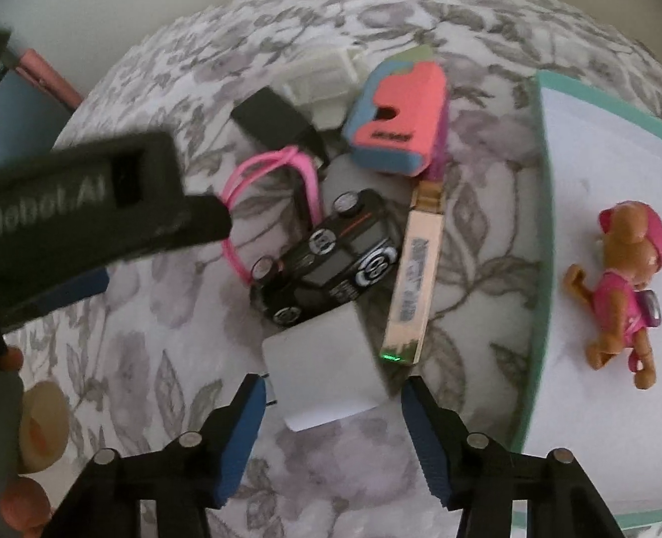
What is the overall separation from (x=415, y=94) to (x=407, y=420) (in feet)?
0.456

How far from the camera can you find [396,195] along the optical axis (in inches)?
5.97

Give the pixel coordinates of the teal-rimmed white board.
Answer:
[579,439]

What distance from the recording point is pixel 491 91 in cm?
16.0

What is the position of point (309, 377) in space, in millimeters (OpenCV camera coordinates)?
(-8, 40, 108)

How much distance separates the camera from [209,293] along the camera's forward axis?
6.44 inches

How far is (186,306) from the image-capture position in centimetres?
16.5

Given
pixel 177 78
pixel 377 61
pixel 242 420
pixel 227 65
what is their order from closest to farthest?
pixel 242 420
pixel 377 61
pixel 227 65
pixel 177 78

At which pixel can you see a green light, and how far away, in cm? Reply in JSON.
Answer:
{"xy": [413, 293], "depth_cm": 11.5}

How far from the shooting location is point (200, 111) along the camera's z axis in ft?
0.767

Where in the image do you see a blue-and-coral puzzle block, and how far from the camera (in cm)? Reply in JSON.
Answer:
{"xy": [395, 118], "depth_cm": 11.9}

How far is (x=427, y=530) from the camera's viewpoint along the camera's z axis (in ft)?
0.307

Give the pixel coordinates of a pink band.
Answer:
[271,173]

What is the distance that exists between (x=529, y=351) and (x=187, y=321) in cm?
17.7

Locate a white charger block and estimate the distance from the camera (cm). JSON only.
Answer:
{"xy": [326, 373], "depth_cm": 10.7}

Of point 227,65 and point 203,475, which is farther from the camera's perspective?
point 227,65

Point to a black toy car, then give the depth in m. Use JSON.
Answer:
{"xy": [326, 263], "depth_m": 0.116}

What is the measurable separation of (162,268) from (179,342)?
54 mm

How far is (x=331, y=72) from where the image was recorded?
13.9cm

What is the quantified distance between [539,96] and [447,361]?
0.490 feet

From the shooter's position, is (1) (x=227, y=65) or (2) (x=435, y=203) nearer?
(2) (x=435, y=203)

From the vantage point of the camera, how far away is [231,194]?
0.122m

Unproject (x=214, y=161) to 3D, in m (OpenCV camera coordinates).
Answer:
(-0.083, -0.078, 0.201)
